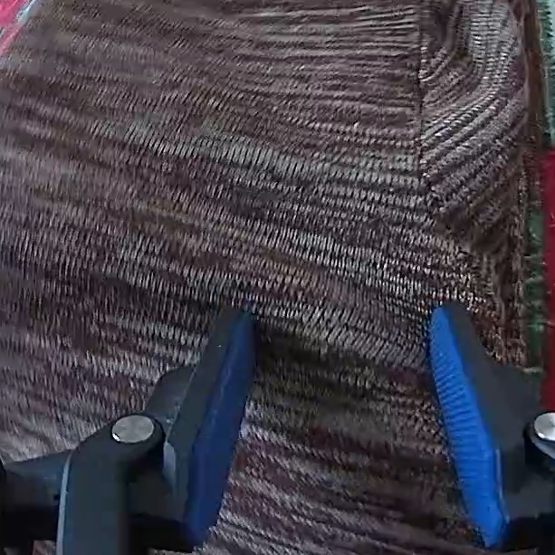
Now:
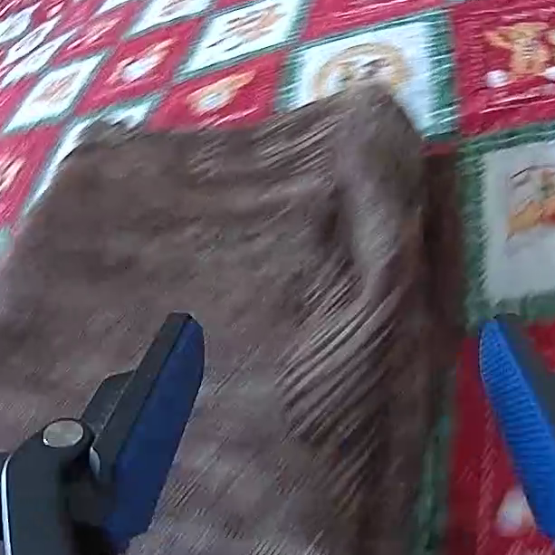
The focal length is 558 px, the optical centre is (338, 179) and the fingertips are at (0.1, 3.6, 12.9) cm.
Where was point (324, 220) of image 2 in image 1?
[432, 11]
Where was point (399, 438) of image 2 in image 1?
[517, 235]
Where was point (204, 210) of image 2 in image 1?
out of view
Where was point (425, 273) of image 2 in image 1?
[530, 78]
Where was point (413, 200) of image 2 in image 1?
[518, 13]
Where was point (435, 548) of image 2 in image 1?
[538, 355]
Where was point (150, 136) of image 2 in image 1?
out of view
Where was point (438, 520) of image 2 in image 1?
[539, 325]
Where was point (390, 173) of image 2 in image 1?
out of view
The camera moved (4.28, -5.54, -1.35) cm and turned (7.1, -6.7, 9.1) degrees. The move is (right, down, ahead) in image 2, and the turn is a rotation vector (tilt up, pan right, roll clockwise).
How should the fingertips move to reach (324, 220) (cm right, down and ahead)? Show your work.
In image 1: (432, 11)
Lens distortion: small
With the camera's turn undone = (432, 11) rotated by (-7.1, 6.7, -9.1) degrees = (474, 63)
Parallax in y = 63 − 220 = -157 px
Pixels from centre = 63 − 179 = -116 px
Depth = (focal length × move down − pixels from centre × move ahead) / parallax = (558 × (-5.54) − (-116) × (-1.35)) / (-157) = (-3091.32 − 156.6) / (-157) = -3247.92 / (-157) = 20.7 cm
Right of the camera = (x − centre x) × depth / focal length = (324 − 338) × 20.7 / 558 = -0.5 cm
Down from the camera = (y − centre y) × depth / focal length = (220 − 179) × 20.7 / 558 = 1.5 cm
From the fingertips = (right, down, depth) − fingertips = (-0.5, 1.5, 20.7) − (0.1, 3.6, 12.9) = (-0.6, -2.1, 7.8) cm
If I closed now, would that point be between the fingertips? no
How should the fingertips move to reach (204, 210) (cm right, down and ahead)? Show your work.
In image 1: out of view, so can't triangulate
Estimated depth ≈ 22.8 cm
Right of the camera = (x − centre x) × depth / focal length = (204 − 338) × 22.8 / 558 = -5.5 cm
Down from the camera = (y − centre y) × depth / focal length = (210 − 179) × 22.8 / 558 = 1.3 cm
From the fingertips = (right, down, depth) − fingertips = (-5.5, 1.3, 22.8) − (0.1, 3.6, 12.9) = (-5.6, -2.3, 9.9) cm
If I closed now, would that point be between the fingertips? no
